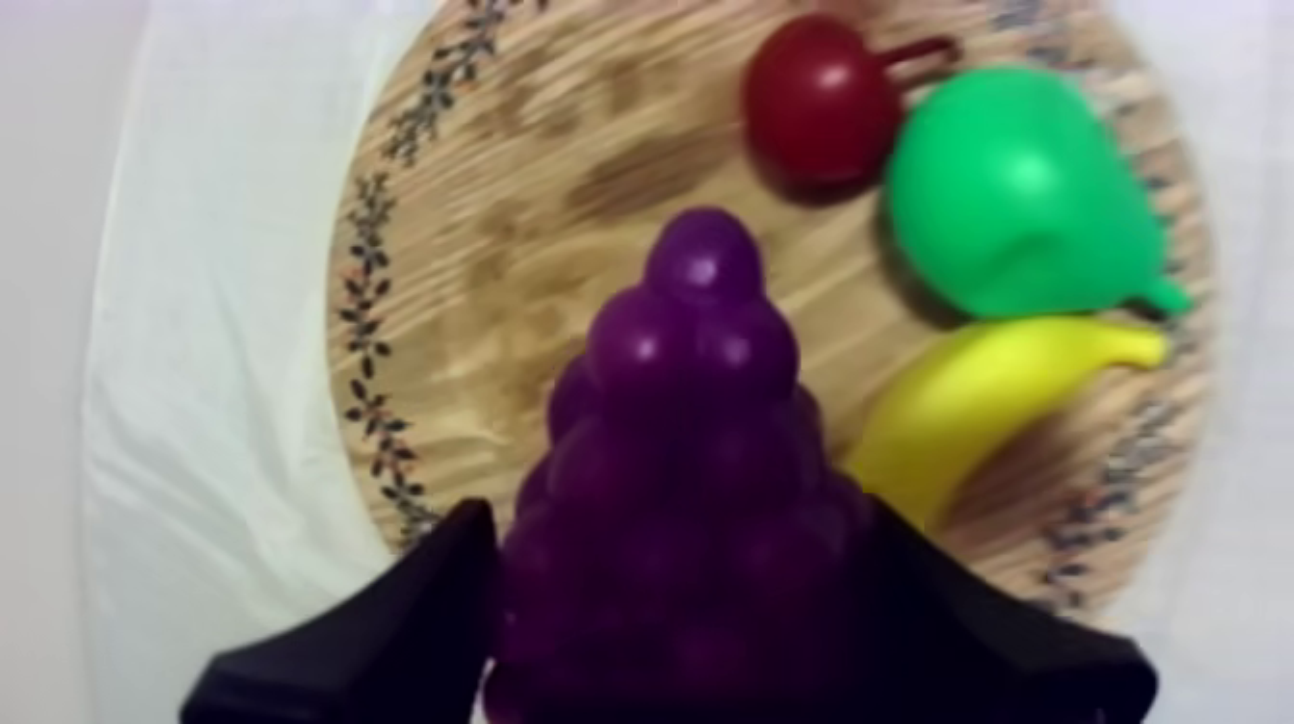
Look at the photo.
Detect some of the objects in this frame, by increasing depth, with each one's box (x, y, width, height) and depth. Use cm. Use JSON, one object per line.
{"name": "green toy pear", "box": [888, 67, 302, 253], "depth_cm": 16.3}
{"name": "yellow toy banana", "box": [845, 316, 324, 214], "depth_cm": 19.3}
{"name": "red toy cherry", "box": [743, 13, 216, 176], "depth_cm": 19.4}
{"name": "round wooden plate", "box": [327, 0, 886, 618], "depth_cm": 26.7}

